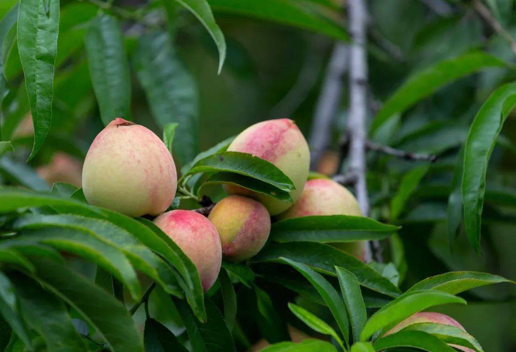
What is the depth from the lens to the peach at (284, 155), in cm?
177.2
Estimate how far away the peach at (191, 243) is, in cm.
170.8
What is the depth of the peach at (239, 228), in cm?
174.6
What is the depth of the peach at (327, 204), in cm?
180.5
